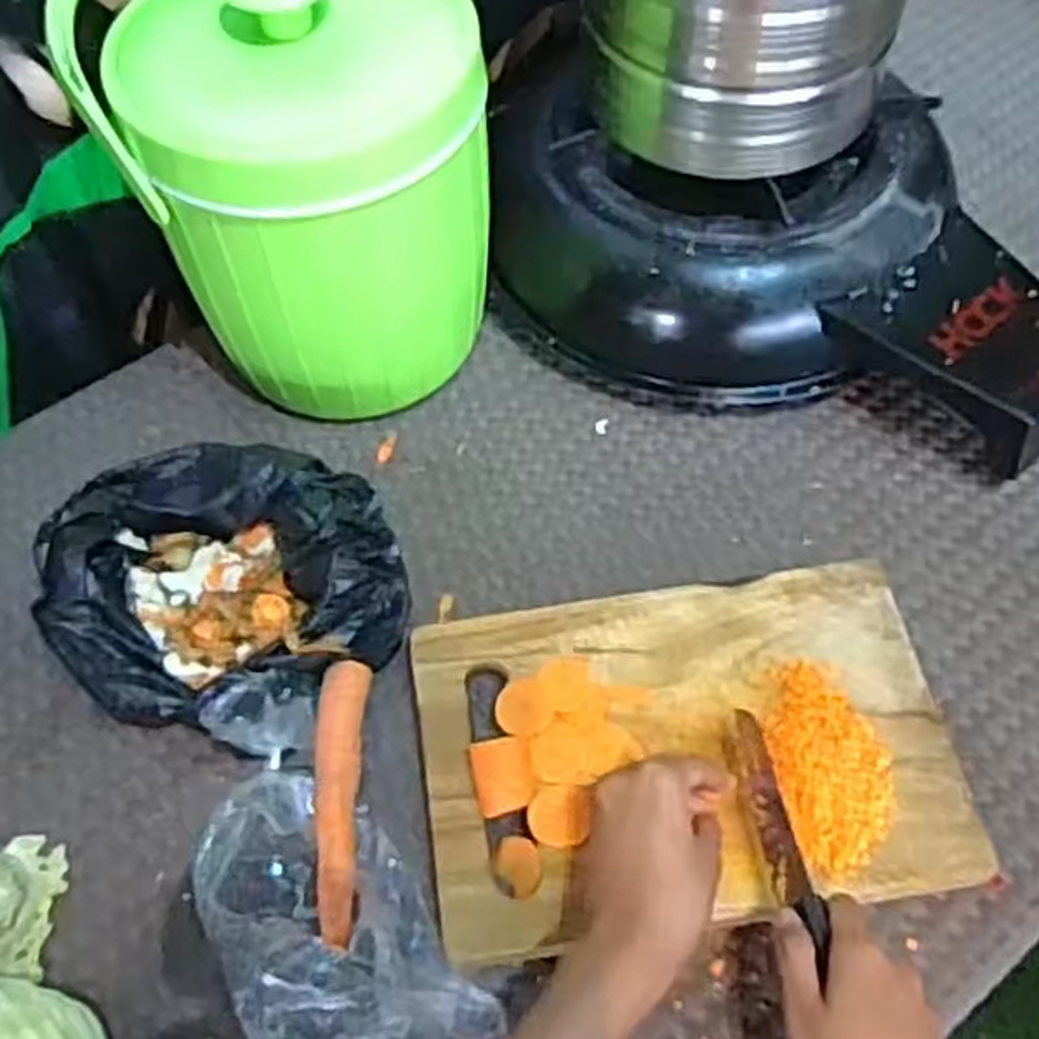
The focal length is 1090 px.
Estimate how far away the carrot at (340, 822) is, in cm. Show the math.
Edge pixels: (345, 659), (325, 942)
True size ≈ 15.9 cm
Apparent size = √((345 - 325)² + (942 - 659)²) = 284 px
Depth = focal length · true size / apparent size = 1090 · 15.9 / 284 = 61.0 cm
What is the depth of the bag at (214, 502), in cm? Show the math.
Edge pixels: (32, 603), (410, 603)
True size ≈ 23.3 cm
Apparent size = 410 - 32 = 378 px
Depth = focal length · true size / apparent size = 1090 · 23.3 / 378 = 67.2 cm
